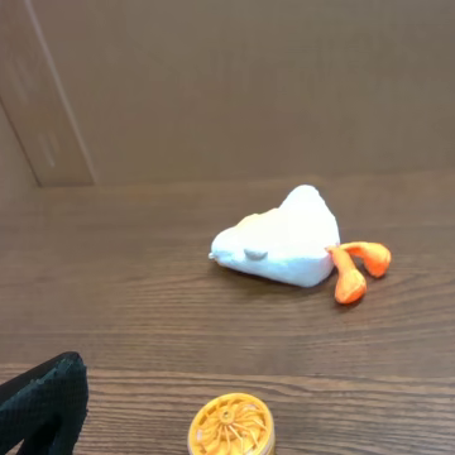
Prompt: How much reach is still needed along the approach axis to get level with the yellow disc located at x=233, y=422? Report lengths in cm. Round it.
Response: Around 10 cm.

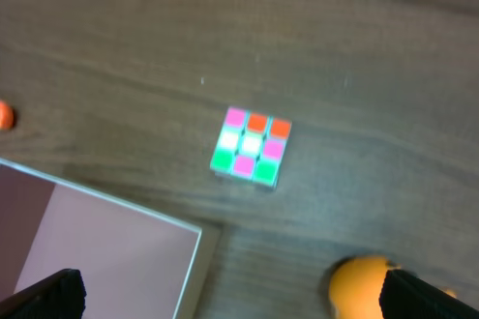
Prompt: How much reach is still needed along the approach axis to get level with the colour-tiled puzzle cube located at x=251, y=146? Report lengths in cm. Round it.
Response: Around 17 cm.

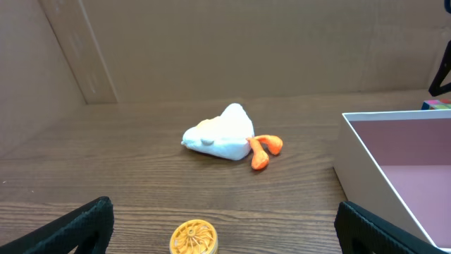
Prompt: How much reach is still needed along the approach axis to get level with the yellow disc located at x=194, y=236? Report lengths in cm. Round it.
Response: Around 10 cm.

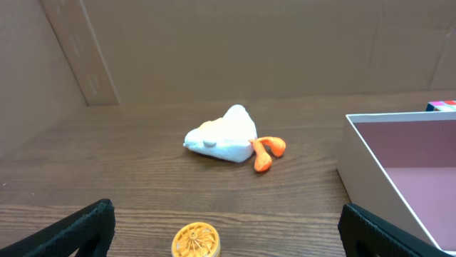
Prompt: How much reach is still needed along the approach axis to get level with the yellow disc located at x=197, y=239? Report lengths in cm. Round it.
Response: Around 10 cm.

